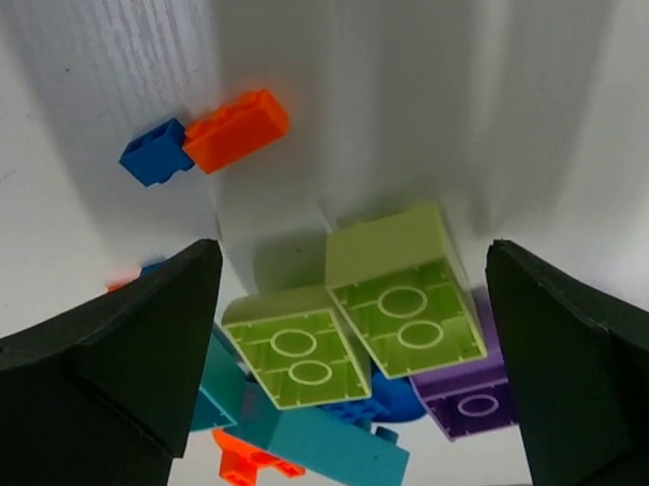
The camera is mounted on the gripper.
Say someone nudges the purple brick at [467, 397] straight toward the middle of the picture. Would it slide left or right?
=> left
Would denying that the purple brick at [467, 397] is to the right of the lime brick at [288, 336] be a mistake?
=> yes
